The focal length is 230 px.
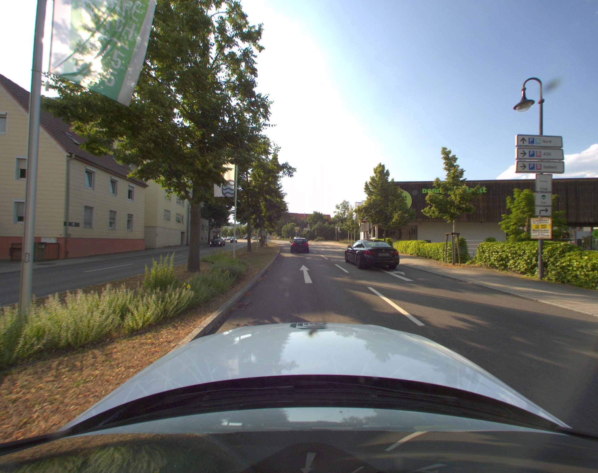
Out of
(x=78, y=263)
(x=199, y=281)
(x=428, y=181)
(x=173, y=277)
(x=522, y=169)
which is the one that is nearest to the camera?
(x=173, y=277)

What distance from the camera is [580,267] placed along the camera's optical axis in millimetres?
6366

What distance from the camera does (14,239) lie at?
15248 mm

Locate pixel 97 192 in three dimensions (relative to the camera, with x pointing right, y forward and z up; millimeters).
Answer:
(-15815, 18456, 3404)

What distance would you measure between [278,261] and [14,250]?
56.2 feet

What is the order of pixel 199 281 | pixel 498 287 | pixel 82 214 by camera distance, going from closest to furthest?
pixel 199 281 < pixel 498 287 < pixel 82 214

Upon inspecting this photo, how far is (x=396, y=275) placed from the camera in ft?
29.5

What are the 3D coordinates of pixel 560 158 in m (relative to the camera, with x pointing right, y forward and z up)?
(8.81, 7.38, 2.59)

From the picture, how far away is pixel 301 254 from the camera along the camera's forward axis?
68.8ft

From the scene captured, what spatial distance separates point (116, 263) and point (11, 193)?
8.72m

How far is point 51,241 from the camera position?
50.6 feet

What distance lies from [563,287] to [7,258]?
2764 cm

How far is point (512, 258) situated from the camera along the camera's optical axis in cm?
847

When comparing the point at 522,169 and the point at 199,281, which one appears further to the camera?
the point at 522,169

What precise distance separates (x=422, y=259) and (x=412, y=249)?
3145 mm

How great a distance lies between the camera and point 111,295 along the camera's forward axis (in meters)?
4.17

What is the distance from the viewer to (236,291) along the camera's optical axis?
20.3 feet

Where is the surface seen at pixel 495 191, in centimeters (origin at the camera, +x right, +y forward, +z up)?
(2551, 2880, 571)

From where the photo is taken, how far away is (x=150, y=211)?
2778 cm

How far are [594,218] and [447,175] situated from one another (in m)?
32.9

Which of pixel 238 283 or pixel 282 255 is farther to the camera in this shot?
pixel 282 255

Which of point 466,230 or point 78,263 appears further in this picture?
point 466,230

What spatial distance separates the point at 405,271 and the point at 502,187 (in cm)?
2950
